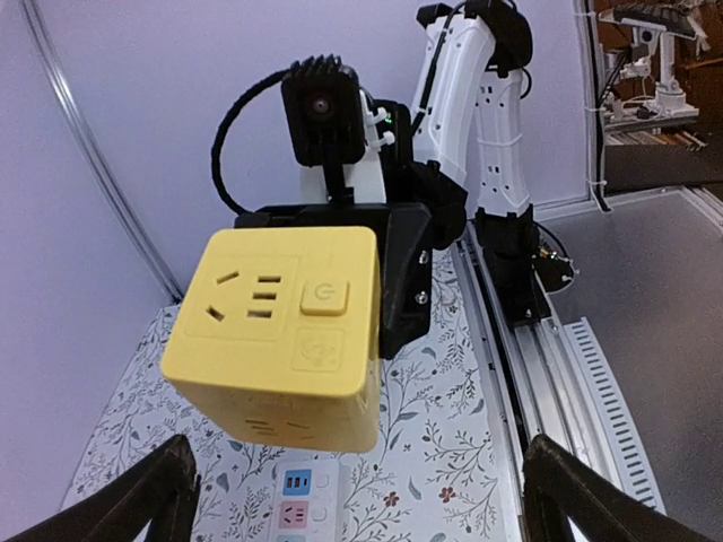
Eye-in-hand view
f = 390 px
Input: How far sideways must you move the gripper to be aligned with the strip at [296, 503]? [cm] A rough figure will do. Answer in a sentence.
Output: Taken left-right from the claw, the strip at [296, 503] is located 7 centimeters left.
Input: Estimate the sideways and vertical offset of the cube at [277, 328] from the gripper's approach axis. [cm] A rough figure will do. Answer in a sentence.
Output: To line the gripper up with the cube at [277, 328] in its own frame, it should move 2 centimeters left and 3 centimeters up.
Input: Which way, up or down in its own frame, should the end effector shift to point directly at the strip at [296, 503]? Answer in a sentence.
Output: To aim directly at the strip at [296, 503], the end effector must shift, in its own frame, down.
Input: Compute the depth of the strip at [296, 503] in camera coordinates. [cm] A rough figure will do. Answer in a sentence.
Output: Measured from the camera, the strip at [296, 503] is 37 centimeters away.
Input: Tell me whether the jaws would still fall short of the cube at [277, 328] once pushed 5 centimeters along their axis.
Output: nope
